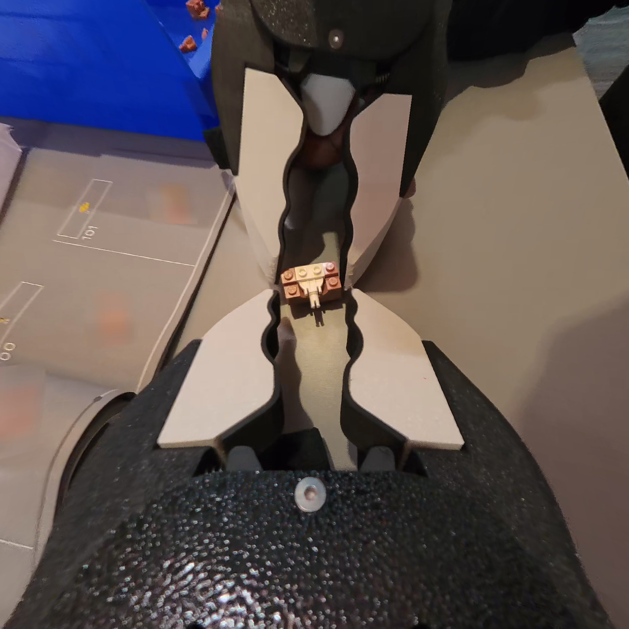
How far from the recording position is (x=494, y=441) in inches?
2.43

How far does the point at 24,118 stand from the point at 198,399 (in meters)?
0.364

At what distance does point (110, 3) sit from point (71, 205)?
5.20 inches

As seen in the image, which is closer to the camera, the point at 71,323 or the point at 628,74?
the point at 71,323

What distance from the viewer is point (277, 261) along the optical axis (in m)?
0.139

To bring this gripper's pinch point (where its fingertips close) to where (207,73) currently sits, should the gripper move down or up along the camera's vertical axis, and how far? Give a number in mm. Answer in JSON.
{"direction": "up", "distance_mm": 149}

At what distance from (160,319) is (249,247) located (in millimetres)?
74

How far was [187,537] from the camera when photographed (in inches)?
1.72

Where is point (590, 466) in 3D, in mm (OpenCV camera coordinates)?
(133, 73, 127)

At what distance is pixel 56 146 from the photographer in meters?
0.232

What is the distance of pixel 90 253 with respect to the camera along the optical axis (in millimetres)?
188

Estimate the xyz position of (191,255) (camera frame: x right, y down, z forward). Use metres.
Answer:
(-0.085, -0.041, 0.182)

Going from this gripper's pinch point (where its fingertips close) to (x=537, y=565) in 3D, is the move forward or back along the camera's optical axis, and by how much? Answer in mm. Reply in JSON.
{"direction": "back", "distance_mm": 99}

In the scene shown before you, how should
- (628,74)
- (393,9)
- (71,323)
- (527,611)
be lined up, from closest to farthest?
(527,611) < (393,9) < (71,323) < (628,74)

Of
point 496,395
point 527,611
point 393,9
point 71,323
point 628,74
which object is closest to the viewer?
point 527,611

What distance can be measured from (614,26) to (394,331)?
280.5 centimetres

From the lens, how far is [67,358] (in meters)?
0.157

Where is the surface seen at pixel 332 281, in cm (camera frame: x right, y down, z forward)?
(1.0, -1.8, 14.5)

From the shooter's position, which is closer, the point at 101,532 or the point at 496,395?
the point at 101,532

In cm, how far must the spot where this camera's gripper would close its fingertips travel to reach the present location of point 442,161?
15.3

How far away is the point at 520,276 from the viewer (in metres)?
0.163

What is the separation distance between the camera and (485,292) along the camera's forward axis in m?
0.161

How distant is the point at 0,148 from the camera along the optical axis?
210 mm

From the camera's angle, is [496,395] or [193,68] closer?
[496,395]

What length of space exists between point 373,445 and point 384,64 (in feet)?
0.491

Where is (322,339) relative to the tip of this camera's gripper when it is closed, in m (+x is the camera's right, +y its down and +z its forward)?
(0.006, 0.026, 0.016)

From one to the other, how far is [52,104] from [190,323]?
236mm
